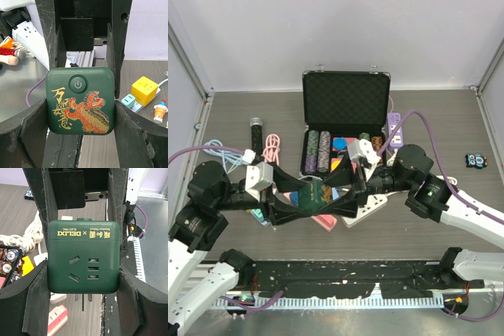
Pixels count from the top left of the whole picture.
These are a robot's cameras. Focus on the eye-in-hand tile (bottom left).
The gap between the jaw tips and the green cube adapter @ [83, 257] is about 3.1cm.
